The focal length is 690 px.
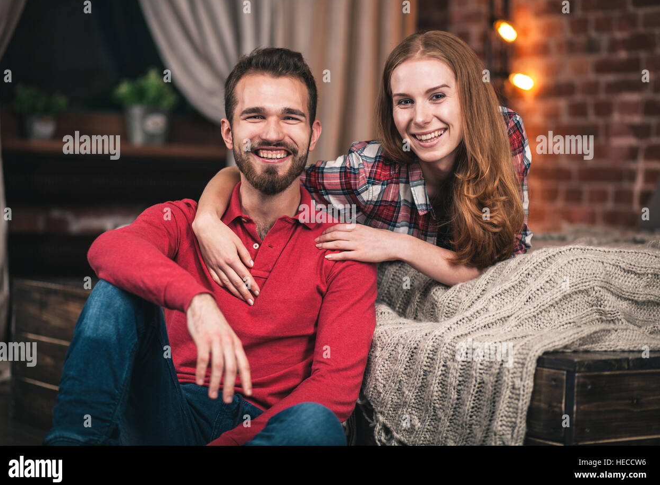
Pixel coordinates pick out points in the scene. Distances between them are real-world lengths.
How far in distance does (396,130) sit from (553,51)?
2076 mm

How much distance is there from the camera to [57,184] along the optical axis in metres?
3.26

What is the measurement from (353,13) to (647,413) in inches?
109

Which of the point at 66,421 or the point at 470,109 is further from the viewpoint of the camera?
the point at 470,109

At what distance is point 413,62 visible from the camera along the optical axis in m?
1.63

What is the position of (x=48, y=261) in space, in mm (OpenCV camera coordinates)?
(-1325, 89, 3249)

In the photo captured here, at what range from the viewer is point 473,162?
63.2 inches

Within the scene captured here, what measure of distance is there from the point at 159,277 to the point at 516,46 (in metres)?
2.94

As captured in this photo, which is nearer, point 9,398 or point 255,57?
point 255,57

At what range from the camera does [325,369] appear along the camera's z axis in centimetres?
131

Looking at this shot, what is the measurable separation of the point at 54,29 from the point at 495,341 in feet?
9.90

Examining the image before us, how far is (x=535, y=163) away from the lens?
11.8 feet

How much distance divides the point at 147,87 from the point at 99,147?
0.39 metres

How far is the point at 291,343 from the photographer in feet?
4.64

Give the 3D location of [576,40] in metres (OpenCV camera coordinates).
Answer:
(1.21, -1.00, 3.40)

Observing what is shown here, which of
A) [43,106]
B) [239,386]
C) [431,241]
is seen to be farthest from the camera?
[43,106]

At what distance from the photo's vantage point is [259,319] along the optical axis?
139 cm

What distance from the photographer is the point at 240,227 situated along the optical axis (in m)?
1.51

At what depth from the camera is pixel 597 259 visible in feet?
4.61

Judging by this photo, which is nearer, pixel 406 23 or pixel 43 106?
pixel 43 106

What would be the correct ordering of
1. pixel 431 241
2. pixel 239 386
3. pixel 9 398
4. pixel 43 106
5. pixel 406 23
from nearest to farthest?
pixel 239 386 → pixel 431 241 → pixel 9 398 → pixel 43 106 → pixel 406 23

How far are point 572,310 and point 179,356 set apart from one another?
0.80 m

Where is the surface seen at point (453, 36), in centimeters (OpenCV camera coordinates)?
(30, -50, 168)
